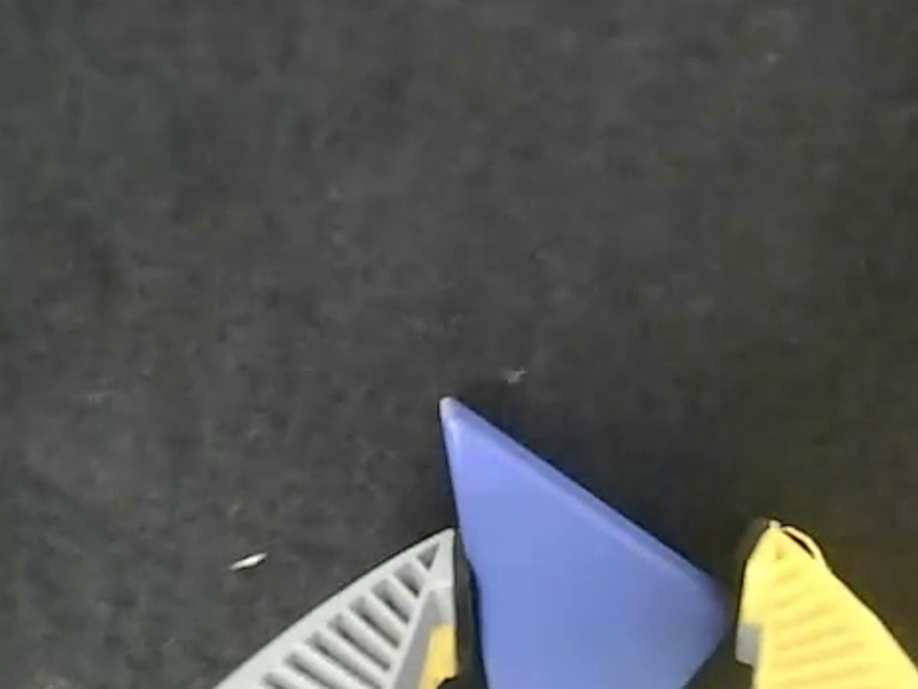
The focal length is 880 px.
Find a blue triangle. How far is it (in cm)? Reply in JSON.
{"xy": [599, 621], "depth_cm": 11.1}
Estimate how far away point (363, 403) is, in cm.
11.0
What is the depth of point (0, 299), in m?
0.106
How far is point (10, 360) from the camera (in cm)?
10.7
